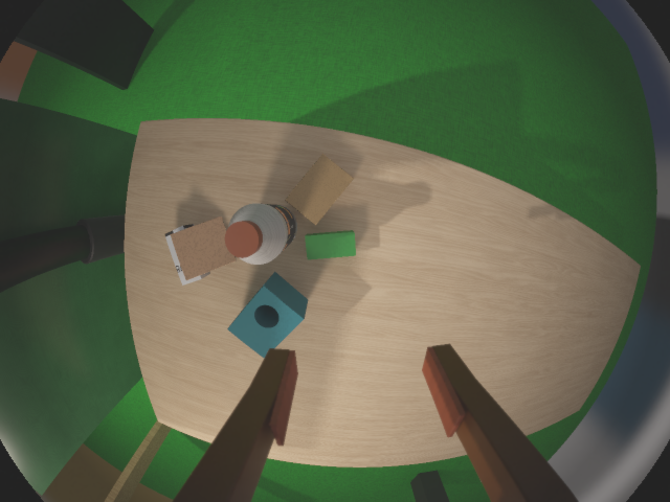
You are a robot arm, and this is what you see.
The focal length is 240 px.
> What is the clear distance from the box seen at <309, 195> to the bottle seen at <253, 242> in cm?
0.7
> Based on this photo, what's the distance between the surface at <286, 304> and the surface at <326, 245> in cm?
8.7
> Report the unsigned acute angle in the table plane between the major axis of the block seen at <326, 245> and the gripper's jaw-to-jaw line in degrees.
4
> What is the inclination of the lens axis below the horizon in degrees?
80
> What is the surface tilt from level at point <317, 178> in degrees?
0
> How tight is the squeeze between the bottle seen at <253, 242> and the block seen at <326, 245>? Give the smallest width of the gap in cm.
1.3
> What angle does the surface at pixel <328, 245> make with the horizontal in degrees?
0
